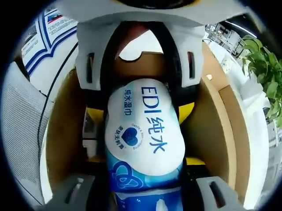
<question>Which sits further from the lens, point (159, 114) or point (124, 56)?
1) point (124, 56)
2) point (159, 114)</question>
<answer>1</answer>
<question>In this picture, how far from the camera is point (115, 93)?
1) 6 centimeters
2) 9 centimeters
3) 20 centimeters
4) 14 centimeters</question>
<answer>2</answer>
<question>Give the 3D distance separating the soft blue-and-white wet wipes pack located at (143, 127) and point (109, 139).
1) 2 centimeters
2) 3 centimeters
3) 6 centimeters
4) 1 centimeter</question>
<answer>2</answer>
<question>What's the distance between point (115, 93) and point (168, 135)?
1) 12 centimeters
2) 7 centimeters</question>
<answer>2</answer>
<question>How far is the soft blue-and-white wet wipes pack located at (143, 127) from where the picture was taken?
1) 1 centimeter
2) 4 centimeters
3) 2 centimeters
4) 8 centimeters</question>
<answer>4</answer>
